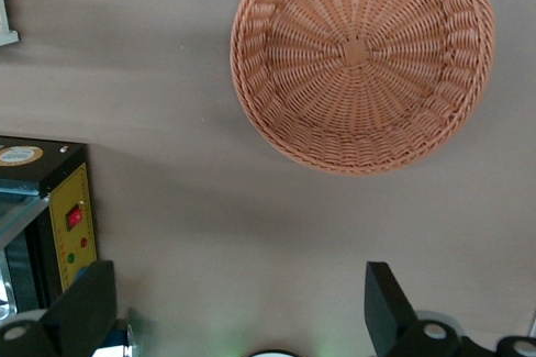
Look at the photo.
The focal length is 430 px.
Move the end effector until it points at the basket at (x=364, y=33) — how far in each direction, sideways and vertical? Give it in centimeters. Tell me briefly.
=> The move is 12.0 centimetres right and 11.1 centimetres up.
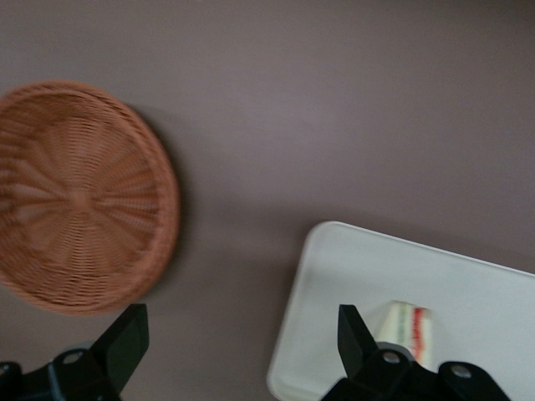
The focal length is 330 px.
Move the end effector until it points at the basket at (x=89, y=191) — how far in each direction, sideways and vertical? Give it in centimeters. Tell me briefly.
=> The move is 22.8 centimetres left and 2.5 centimetres up.
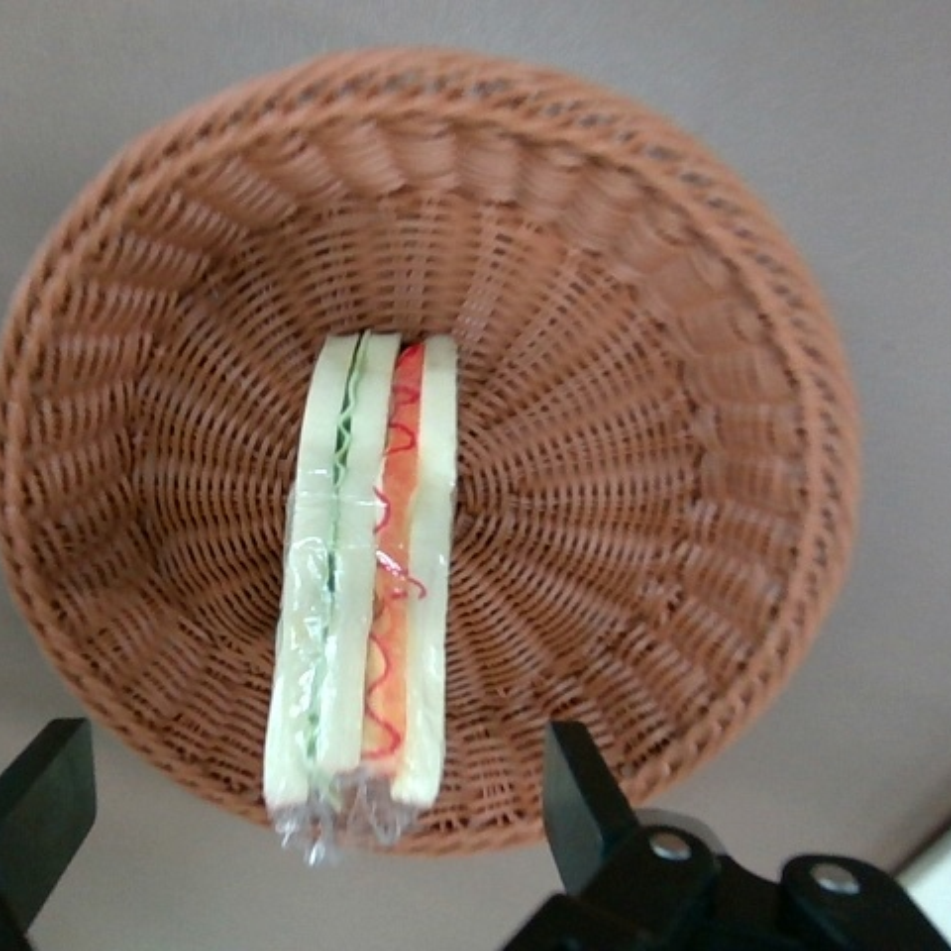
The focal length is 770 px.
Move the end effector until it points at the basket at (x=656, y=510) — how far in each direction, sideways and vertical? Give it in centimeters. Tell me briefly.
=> The move is 12.0 centimetres right and 2.0 centimetres up.
